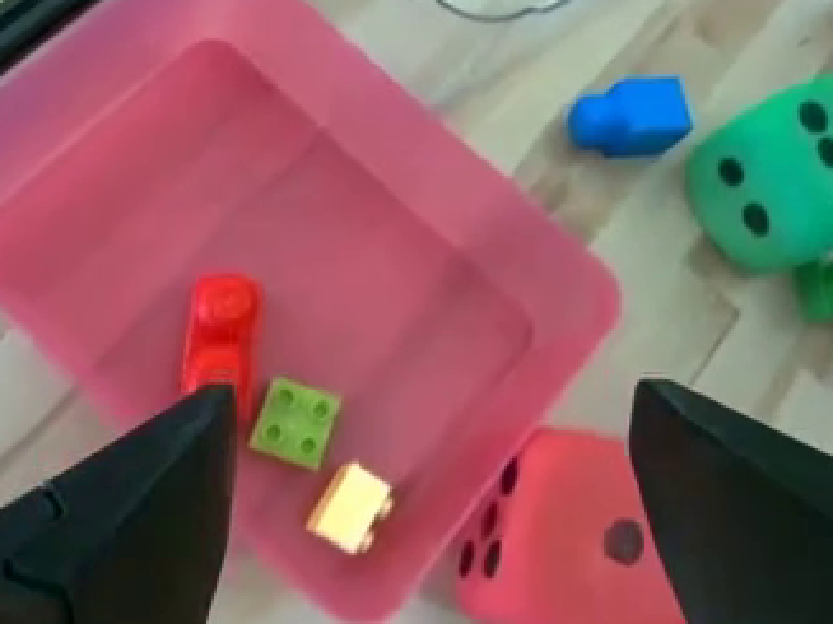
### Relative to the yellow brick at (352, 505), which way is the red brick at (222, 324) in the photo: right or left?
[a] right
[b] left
b

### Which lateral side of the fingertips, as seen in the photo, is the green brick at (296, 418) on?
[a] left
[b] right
a

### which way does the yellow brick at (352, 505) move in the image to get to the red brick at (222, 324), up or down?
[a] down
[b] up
b

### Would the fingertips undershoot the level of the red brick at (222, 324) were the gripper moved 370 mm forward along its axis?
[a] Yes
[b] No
b

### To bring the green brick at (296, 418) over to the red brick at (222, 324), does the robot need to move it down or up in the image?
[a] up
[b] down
a

